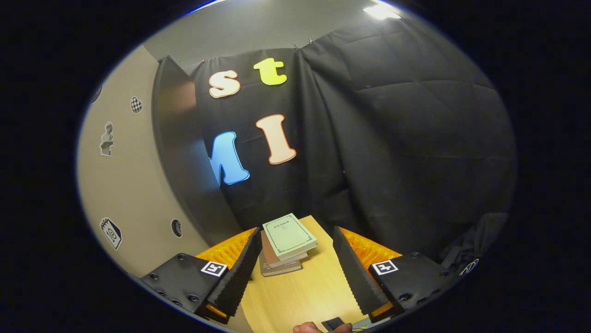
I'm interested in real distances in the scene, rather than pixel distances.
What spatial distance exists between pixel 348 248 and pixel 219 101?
73.6 centimetres

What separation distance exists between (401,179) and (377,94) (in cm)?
39.1

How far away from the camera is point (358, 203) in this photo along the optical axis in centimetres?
65.2

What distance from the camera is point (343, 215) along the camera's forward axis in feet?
2.334

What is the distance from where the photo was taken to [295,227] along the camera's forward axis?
1.568ft

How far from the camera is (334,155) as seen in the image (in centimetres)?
69.3

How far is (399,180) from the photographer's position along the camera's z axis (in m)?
0.480

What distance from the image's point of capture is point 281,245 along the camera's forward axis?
1.322 feet

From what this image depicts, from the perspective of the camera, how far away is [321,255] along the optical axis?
0.429 m

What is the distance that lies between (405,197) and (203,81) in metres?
1.085

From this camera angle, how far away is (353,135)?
589 millimetres

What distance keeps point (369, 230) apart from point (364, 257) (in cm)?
68.8

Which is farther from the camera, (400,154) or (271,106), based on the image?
(271,106)

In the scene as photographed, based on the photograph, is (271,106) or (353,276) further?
(271,106)

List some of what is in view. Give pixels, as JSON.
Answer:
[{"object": "wooden table", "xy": [304, 296]}]

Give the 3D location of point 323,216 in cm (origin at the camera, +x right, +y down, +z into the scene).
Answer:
(14.1, 27.3, 72.9)

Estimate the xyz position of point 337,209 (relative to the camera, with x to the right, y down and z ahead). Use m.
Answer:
(0.210, 0.229, 0.716)

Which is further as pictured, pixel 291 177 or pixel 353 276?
pixel 291 177
